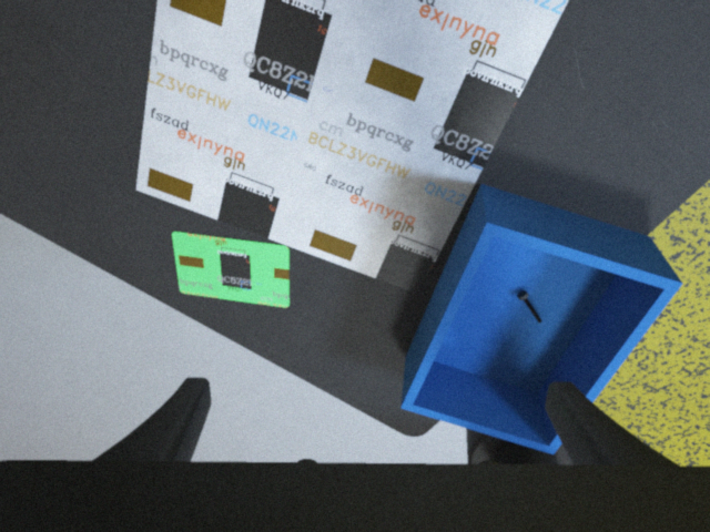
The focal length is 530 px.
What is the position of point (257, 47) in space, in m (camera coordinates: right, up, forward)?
(-0.056, 0.126, 0.302)

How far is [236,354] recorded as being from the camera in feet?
4.176

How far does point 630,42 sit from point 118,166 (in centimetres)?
31.9

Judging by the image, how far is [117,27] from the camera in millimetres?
308

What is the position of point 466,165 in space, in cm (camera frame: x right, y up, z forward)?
(6.8, 6.1, 32.1)

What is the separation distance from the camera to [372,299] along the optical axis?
38.4 cm

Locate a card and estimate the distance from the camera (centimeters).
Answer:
[232,268], 38.6 centimeters

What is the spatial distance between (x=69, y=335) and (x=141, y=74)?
1.197 m

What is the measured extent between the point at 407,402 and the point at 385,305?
0.233 feet

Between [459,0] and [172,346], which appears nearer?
[459,0]

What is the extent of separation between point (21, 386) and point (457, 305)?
60.61 inches

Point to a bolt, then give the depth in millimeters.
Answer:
(524, 297), 352 millimeters

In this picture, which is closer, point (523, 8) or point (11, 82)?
point (523, 8)

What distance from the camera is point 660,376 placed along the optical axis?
383 mm

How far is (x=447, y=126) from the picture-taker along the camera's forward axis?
31.0cm

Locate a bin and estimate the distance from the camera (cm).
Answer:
(504, 334), 37.9 cm

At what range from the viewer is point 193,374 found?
1331 millimetres

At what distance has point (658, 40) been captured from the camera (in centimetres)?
27.2

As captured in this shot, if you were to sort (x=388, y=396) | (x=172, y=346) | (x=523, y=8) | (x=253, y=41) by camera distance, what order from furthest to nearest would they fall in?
(x=172, y=346), (x=388, y=396), (x=253, y=41), (x=523, y=8)

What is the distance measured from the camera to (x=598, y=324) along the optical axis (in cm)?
34.5
